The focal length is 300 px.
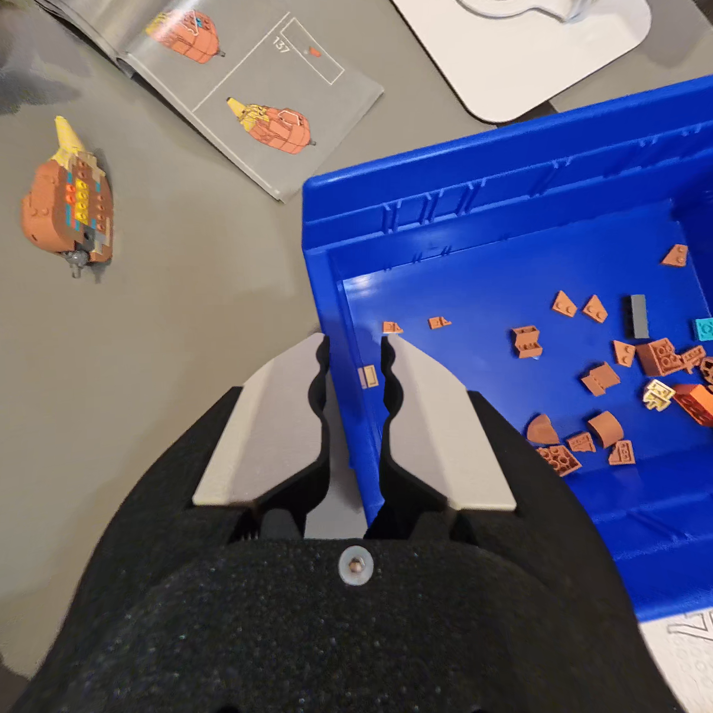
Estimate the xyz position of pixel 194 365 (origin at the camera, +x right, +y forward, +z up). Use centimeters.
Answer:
(-13.0, 23.9, -0.7)

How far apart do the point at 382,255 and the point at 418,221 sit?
0.118 feet

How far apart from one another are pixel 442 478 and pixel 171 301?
0.255 metres

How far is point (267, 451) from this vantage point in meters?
0.074

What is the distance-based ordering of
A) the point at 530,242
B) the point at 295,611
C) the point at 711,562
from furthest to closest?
the point at 530,242 > the point at 711,562 > the point at 295,611

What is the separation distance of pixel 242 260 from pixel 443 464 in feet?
0.759

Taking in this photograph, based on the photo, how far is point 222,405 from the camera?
8.7 cm

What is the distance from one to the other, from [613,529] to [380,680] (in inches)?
7.51

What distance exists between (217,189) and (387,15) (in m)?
0.208

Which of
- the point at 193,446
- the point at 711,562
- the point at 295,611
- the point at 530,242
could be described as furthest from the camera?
the point at 530,242

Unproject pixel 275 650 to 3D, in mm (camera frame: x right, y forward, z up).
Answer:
(-11, 41, -40)

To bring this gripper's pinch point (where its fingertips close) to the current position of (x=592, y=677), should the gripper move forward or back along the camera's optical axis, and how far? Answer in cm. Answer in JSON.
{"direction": "back", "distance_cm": 10.5}

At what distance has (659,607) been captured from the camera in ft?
0.394

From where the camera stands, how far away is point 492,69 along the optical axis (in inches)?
9.59

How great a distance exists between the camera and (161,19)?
0.757ft

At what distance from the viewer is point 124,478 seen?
234mm

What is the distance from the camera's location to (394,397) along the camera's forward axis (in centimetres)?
10.0

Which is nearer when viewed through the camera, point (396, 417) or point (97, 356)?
point (396, 417)

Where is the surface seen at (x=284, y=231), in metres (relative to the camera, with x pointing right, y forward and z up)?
(-0.059, 0.245, 0.103)

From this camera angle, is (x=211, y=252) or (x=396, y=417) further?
(x=211, y=252)

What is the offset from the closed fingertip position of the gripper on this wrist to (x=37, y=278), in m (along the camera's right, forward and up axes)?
(-0.265, 0.104, 0.057)

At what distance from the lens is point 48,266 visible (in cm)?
24.9

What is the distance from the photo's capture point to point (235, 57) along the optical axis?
23.8cm

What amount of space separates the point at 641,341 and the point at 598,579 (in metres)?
0.248

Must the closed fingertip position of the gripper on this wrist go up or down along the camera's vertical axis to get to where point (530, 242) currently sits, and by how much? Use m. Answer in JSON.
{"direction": "up", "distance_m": 0.080}

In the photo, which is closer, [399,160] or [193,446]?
[193,446]

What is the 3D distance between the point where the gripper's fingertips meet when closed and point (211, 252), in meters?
0.174
